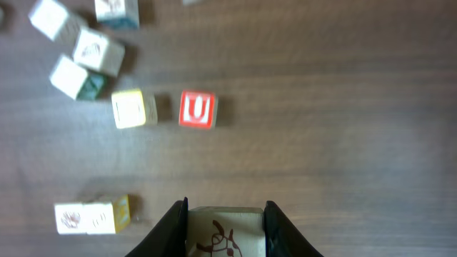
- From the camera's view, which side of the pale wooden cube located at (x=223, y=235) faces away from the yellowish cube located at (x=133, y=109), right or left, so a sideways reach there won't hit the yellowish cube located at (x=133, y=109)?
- Right
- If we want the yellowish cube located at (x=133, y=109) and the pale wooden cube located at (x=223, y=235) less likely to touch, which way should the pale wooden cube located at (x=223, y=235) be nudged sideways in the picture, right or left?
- Right
